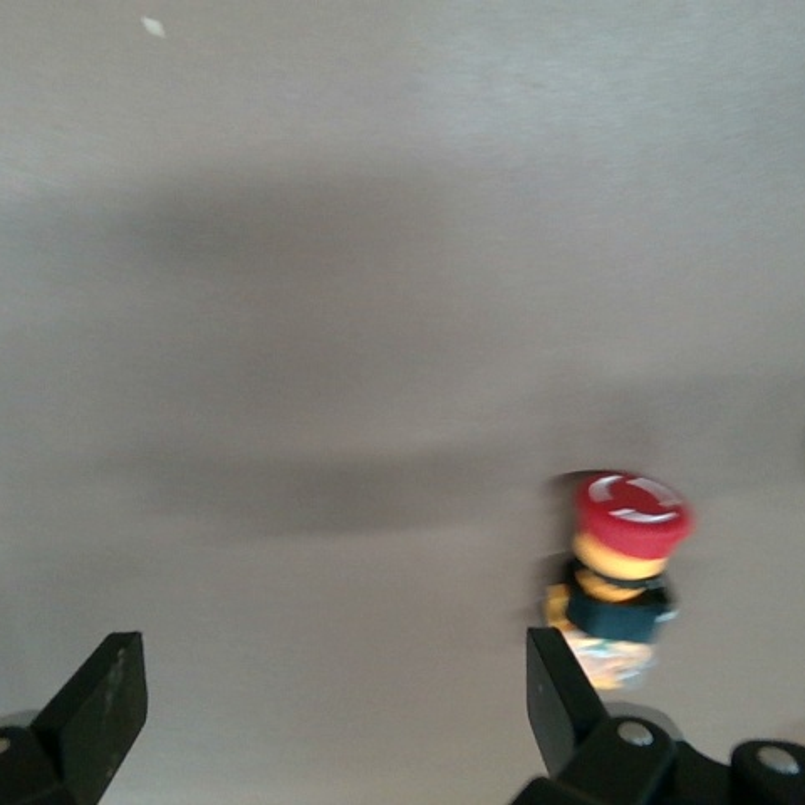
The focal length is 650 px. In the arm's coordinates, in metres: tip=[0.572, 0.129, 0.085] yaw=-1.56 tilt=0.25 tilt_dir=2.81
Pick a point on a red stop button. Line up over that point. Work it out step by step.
Red stop button: at (623, 571)
Going straight down, the gripper lands at: (367, 481)
Offset right in the picture ~ 0.091 m
Offset up in the picture ~ -0.018 m
Picture right, in the arm's axes = (cos(yaw), sin(yaw)) = (cos(-1.56), sin(-1.56)) = (0.011, -1.000)
Picture up, in the arm's axes = (-sin(yaw), cos(yaw)) = (1.000, 0.011)
Move = offset right * picture right + offset up * picture up = 0.091 * (0.011, -1.000) + (-0.018) * (1.000, 0.011) = (-0.017, -0.091) m
New position = tip + move = (0.572, 0.129) + (-0.017, -0.091) = (0.555, 0.038) m
Length of the move = sqrt((-0.017)**2 + (-0.091)**2) = 0.093 m
Lined up to begin with (within 0.02 m)? 0.093 >= 0.02, so no
